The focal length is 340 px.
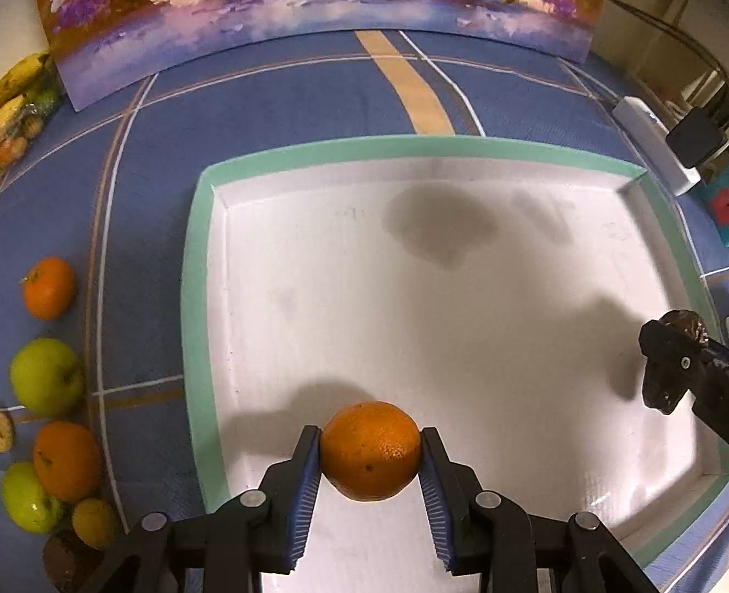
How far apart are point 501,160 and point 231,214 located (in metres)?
0.148

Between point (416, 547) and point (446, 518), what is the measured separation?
0.226ft

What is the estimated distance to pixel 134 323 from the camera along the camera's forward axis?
13.9 cm

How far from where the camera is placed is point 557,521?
0.060 metres

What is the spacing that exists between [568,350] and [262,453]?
152 millimetres

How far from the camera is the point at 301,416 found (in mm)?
128

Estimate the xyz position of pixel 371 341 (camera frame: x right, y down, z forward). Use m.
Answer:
(0.003, 0.019, 0.141)

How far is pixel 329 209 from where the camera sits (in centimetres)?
16.4

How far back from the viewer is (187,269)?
11.9 cm

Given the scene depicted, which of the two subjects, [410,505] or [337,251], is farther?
[337,251]

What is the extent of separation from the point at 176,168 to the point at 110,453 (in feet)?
0.533

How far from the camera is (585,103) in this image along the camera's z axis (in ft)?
0.817

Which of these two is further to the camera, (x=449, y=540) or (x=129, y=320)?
(x=129, y=320)

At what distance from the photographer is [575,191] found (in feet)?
0.619

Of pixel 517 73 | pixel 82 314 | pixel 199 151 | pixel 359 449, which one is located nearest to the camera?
pixel 359 449

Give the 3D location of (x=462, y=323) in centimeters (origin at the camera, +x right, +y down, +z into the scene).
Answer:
(4.4, 1.2, 14.7)

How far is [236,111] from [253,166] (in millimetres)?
87

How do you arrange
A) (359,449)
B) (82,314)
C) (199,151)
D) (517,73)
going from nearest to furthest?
1. (359,449)
2. (82,314)
3. (199,151)
4. (517,73)

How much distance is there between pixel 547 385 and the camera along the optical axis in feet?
0.456

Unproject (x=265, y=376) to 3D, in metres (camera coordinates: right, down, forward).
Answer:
(-0.041, 0.032, 0.133)

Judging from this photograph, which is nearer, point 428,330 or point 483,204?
point 428,330

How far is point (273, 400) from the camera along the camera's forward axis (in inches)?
5.10

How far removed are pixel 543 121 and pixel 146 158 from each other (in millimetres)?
287
